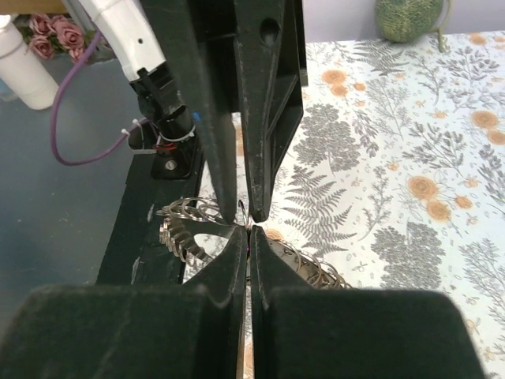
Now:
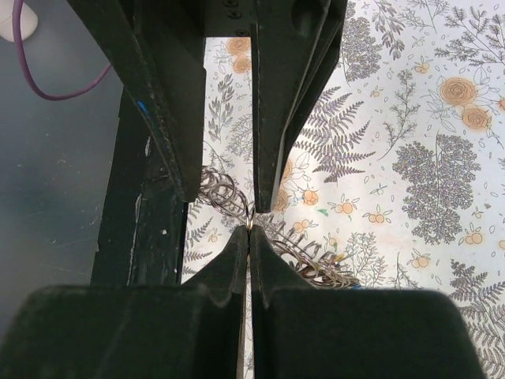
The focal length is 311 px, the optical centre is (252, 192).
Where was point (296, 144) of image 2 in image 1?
[287, 222]
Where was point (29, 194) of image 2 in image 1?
[25, 249]
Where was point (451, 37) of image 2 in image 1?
[415, 144]
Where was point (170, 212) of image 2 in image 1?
[166, 277]
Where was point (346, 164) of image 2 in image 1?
[331, 242]
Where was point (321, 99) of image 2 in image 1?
[310, 184]
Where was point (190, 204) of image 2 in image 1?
[187, 269]
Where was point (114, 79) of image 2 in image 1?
[126, 149]
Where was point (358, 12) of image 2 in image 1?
[341, 117]
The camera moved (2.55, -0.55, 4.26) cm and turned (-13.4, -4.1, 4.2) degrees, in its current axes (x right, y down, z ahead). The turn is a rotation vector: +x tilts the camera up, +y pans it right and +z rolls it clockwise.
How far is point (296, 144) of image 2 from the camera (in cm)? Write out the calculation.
Same point in image 1: (287, 222)
Lens distortion: small
With the camera's turn undone = (287, 222) rotated by (13.4, 4.1, -4.2) degrees = (310, 145)
Parallax in x = 310 − 296 = 14 px
Pixels from centre = 310 − 252 = 58 px
Depth = (focal length × move right − pixels from centre × move ahead) / parallax = (311 × 2.55 − 58 × 4.26) / 14 = (793.05 − 247.08) / 14 = 545.97 / 14 = 39.0 cm
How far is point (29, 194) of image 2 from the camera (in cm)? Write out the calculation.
Same point in image 1: (25, 249)
Lens distortion: small
With the camera's turn undone = (25, 249) rotated by (13.4, 4.1, -4.2) degrees = (63, 189)
Parallax in x = 63 − 29 = 34 px
Pixels from centre = 63 − 252 = -189 px
Depth = (focal length × move right − pixels from centre × move ahead) / parallax = (311 × 2.55 − (-189) × 4.26) / 34 = (793.05 − (-805.14)) / 34 = 1598.19 / 34 = 47.0 cm
